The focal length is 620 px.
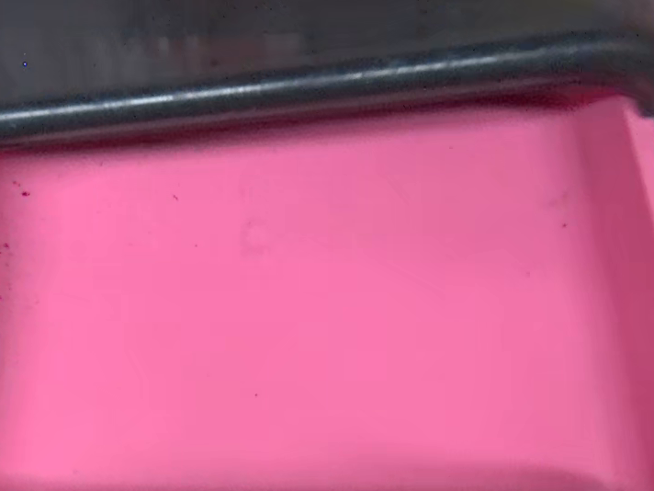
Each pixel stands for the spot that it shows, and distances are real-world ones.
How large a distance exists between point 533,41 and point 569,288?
2.16 inches

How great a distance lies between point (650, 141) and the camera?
0.510ft

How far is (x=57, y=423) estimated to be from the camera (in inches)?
5.65

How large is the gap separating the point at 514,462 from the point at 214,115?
0.099 metres

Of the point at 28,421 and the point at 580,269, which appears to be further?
the point at 580,269

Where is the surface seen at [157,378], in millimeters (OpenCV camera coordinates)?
(-43, 31, 151)

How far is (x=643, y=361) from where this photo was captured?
149mm

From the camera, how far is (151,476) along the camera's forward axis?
140 millimetres

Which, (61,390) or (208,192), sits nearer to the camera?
(61,390)

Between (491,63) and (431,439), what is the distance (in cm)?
7.6

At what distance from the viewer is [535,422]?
0.151 m

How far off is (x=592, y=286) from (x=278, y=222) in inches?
2.99

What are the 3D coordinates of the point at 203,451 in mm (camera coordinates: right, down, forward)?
(-30, 47, 144)

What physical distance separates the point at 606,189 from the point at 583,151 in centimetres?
1.3

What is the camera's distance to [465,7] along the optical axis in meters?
0.150

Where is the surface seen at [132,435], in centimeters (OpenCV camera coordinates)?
(-4.8, 4.4, 14.4)

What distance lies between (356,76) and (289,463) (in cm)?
8.2

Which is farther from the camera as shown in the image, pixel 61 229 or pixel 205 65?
pixel 61 229

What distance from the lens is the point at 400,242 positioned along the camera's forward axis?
169 mm

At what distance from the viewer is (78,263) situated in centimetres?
16.2

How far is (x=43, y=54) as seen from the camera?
0.144 m
